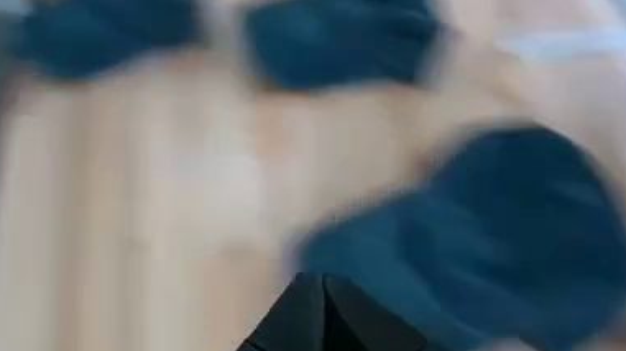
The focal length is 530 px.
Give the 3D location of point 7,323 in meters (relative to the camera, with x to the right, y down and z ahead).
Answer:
(-0.235, 0.114, 0.391)

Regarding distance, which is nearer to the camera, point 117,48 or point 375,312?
point 375,312

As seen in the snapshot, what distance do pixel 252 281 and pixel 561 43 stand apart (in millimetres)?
407

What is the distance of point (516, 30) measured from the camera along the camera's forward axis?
1.943 ft

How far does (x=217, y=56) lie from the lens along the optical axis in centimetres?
56.8

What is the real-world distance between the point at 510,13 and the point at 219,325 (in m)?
0.454

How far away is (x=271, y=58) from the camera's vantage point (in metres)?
0.522

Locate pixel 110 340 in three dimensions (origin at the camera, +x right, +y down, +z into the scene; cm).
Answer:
(-15.1, 12.3, 38.6)

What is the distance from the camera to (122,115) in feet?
1.705

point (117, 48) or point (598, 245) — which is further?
point (117, 48)

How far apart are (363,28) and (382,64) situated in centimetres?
3.8

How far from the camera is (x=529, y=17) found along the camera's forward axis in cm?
60.5

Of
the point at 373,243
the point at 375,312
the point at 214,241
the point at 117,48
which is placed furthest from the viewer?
the point at 117,48

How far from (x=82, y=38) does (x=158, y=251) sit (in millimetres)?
256

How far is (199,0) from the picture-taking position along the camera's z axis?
0.579 m

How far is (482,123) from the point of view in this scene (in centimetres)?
51.6

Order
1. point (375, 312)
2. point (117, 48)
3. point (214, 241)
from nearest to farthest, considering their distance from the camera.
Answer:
point (375, 312), point (214, 241), point (117, 48)

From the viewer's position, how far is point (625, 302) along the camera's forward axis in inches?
14.42

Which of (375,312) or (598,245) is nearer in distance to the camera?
(375,312)

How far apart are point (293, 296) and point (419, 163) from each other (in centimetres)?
41.0

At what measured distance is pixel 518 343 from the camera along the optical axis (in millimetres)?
388

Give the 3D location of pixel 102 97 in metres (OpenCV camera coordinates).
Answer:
(-0.212, -0.078, 0.535)

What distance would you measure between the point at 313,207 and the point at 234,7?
28.3cm
